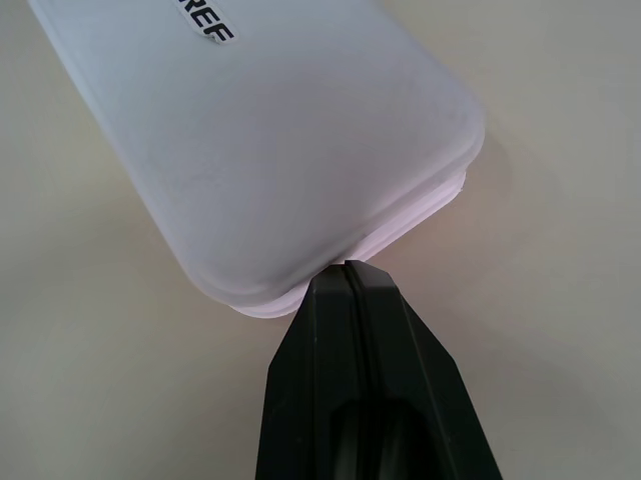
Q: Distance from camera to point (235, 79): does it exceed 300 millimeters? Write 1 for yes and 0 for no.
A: 0
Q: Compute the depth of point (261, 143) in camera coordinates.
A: approx. 94 millimeters
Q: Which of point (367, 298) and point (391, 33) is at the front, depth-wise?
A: point (367, 298)
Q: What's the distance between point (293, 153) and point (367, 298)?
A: approx. 40 millimeters
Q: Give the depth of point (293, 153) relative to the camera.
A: approx. 92 millimeters
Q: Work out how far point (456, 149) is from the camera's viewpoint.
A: approx. 92 millimeters
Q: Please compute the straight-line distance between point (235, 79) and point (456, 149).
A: approx. 58 millimeters
